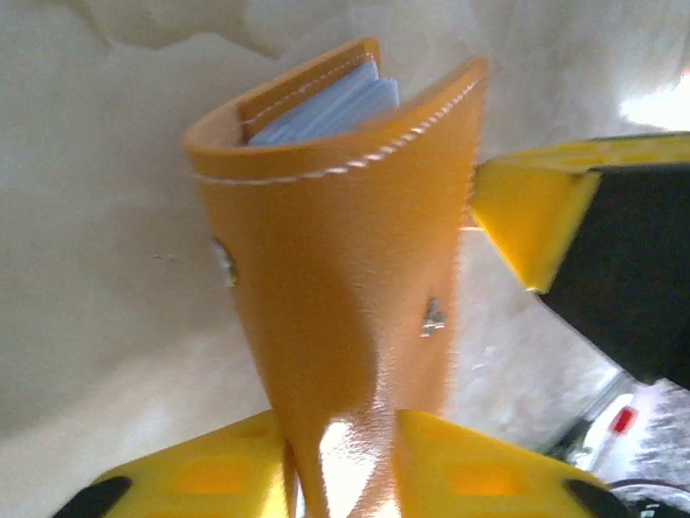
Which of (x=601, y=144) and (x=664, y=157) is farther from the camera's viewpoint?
(x=601, y=144)

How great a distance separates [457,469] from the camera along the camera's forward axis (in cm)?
6.8

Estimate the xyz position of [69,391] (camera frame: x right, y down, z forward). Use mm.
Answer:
(-56, 27, 91)

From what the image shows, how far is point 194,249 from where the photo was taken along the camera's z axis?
101 millimetres

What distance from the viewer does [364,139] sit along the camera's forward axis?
63mm

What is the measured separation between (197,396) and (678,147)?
140 mm

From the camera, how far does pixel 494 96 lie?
16.3 centimetres

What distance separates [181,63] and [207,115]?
1.0cm

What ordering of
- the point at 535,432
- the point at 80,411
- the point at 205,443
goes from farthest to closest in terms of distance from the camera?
the point at 535,432 > the point at 80,411 > the point at 205,443

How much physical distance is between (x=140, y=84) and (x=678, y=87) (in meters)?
0.357

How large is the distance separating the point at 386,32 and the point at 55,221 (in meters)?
0.089

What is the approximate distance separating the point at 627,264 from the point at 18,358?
130 millimetres

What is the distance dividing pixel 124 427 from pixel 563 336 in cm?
29.4

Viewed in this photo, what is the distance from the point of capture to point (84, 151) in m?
0.080

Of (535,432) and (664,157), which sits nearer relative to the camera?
(664,157)

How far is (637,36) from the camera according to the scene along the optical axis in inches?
9.27

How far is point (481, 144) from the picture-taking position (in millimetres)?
167

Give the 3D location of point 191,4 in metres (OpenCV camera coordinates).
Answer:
(-0.028, -0.047, 0.084)

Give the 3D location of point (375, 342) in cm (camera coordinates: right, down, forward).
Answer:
(0.5, 1.4, 7.8)

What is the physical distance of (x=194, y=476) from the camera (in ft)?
0.229

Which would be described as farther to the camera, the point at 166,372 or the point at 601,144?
the point at 601,144

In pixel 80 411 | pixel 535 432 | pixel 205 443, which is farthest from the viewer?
pixel 535 432

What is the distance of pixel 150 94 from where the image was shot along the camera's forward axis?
0.084 m
